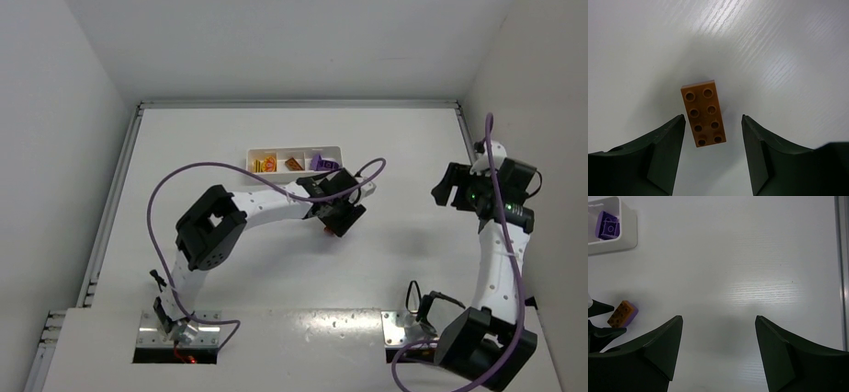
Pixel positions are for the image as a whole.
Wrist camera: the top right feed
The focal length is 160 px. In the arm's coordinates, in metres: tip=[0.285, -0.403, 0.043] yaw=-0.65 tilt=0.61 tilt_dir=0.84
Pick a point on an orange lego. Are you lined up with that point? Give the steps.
Orange lego: at (704, 112)
Spot straight below the gripper: (712, 117)
Gap right in the image ≈ -0.007 m
Gap up in the image ≈ 0.006 m
Image right, in the arm's axes = (cos(yaw), sin(yaw)) = (cos(-0.65), sin(-0.65)) = (0.796, -0.605)
Image up, in the arm's axes = (-sin(yaw), cos(yaw)) = (0.605, 0.796)
Move = gap right × image right + gap up × image up = -0.007 × (0.796, -0.605) + 0.006 × (0.605, 0.796) = (-0.002, 0.009) m
Goal = tip + move = (0.285, -0.403) + (-0.002, 0.009) = (0.283, -0.394) m
Length of the move = √((-0.002)² + 0.009²) = 0.009 m
Lined up (within 0.02 m)? 0.009 < 0.02, so yes
